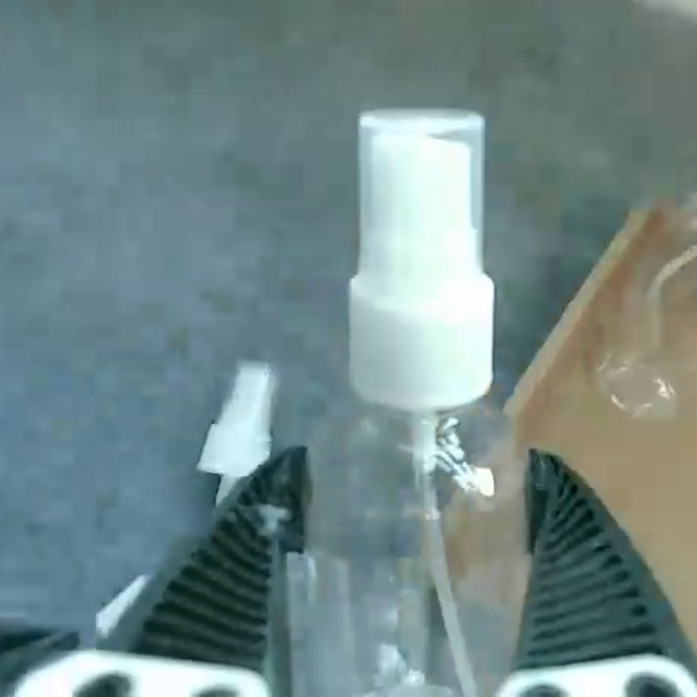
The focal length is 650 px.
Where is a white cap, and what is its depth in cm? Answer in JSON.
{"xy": [423, 296], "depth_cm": 9.6}
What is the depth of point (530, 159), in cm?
31.2
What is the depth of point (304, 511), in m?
0.110
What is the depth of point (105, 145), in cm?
32.3
